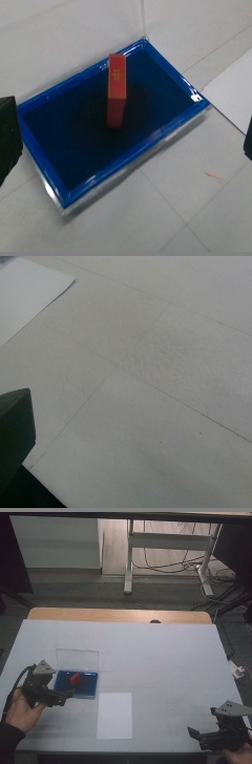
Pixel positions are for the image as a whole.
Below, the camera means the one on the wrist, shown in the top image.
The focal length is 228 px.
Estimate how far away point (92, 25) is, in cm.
22.6
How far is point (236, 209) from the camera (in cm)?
16.0
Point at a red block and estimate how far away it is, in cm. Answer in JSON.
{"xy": [116, 90], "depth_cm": 12.9}
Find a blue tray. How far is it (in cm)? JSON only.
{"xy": [47, 107], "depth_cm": 17.1}
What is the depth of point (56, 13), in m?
0.231
